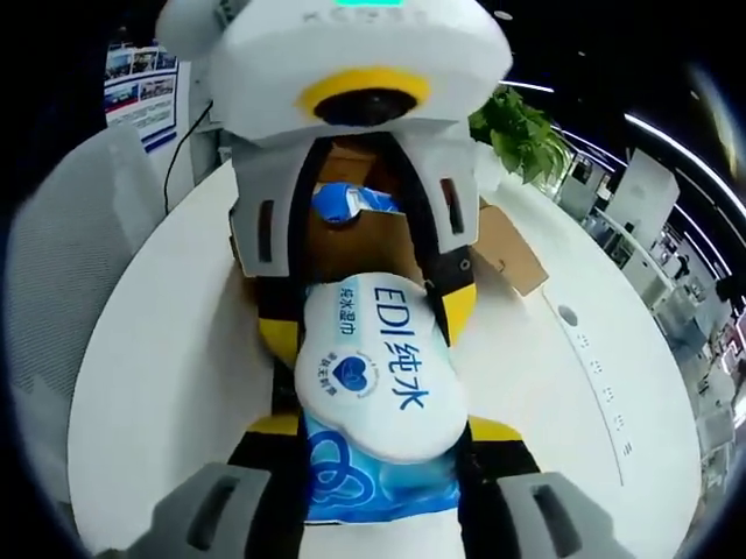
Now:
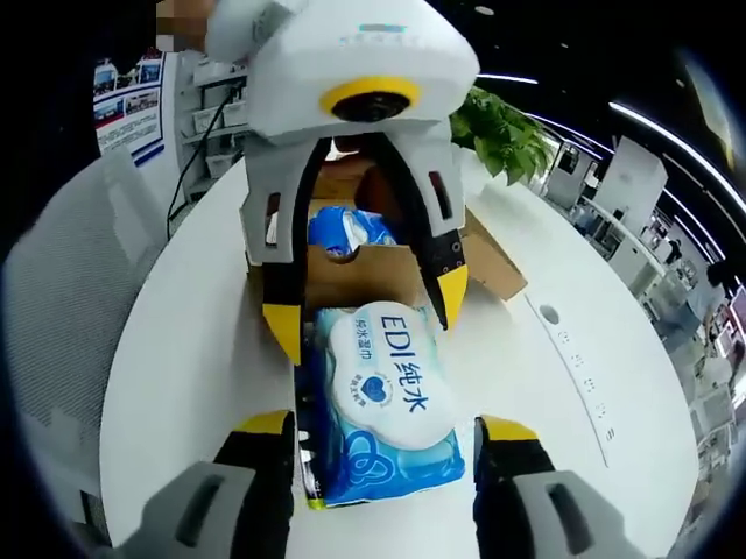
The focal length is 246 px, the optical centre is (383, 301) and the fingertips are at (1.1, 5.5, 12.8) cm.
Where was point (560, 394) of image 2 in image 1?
[578, 401]
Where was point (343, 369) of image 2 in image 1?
[313, 345]
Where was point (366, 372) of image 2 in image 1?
[344, 350]
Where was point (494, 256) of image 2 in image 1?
[514, 241]
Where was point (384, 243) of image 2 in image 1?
[389, 212]
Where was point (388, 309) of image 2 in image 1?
[385, 280]
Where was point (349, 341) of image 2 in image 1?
[327, 311]
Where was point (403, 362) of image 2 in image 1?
[397, 342]
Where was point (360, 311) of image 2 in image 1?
[349, 280]
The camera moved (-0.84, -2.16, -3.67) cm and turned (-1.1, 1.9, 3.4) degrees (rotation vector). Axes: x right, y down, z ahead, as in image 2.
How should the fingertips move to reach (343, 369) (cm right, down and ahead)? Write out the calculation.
In image 1: (313, 345)
Lens distortion: small
With the camera's turn undone = (313, 345) rotated by (1.1, -1.9, -3.4) degrees = (307, 345)
Parallax in x = 307 - 343 = -36 px
Pixels from centre = 307 - 383 = -76 px
Depth = (focal length × move right - pixels from centre × move ahead) / parallax = (246 × (-0.84) - (-76) × (-3.67)) / (-36) = (-206.64 - 278.92) / (-36) = -485.56 / (-36) = 13.5 cm
Right of the camera ≈ -2.3 cm
Down from the camera ≈ 3.9 cm
Offset = (right, down, depth) - fingertips = (-2.3, 3.9, 13.5) - (1.1, 5.5, 12.8) = (-3.4, -1.6, 0.7) cm
Would closing now pinch that exact spot? maybe
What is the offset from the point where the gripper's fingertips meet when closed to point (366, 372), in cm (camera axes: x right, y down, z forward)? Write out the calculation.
In image 1: (344, 350)
Lens distortion: small
With the camera's turn undone = (344, 350) rotated by (1.1, -1.9, -3.4) degrees = (339, 348)
Parallax in x = 339 - 366 = -27 px
Pixels from centre = 339 - 383 = -44 px
Depth = (focal length × move right - pixels from centre × move ahead) / parallax = (246 × (-0.84) - (-44) × (-3.67)) / (-27) = (-206.64 - 161.48) / (-27) = -368.12 / (-27) = 13.6 cm
Right of the camera = (x - centre x) × depth / focal length = (366 - 383) × 13.6 / 246 = -0.9 cm
Down from the camera = (y - centre y) × depth / focal length = (372 - 301) × 13.6 / 246 = 3.9 cm
Offset = (right, down, depth) - fingertips = (-0.9, 3.9, 13.6) - (1.1, 5.5, 12.8) = (-2.0, -1.6, 0.8) cm
Would closing now pinch that exact spot? maybe
